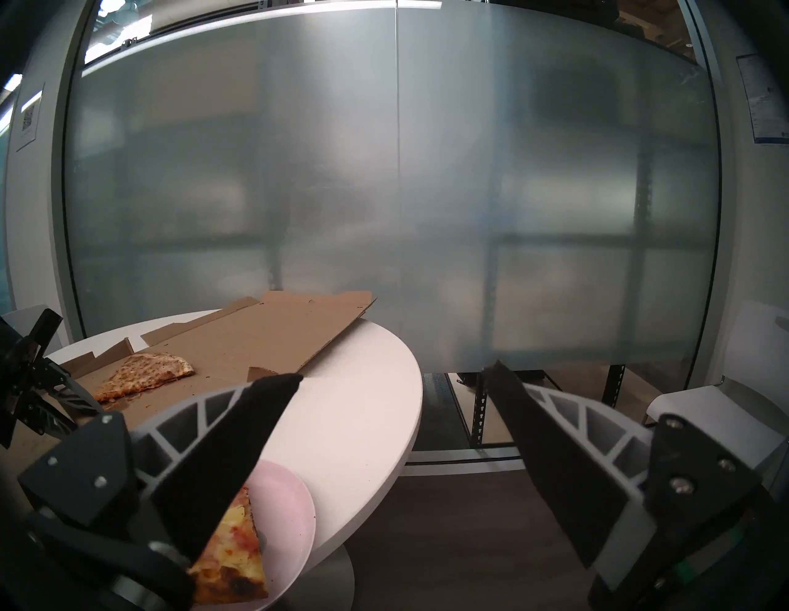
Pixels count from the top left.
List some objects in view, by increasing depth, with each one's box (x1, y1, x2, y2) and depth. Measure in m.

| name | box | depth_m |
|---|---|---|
| pink plate | [193, 459, 316, 611] | 0.257 |
| pizza slice | [93, 353, 195, 403] | 0.482 |
| cardboard pizza box | [63, 291, 374, 430] | 0.679 |

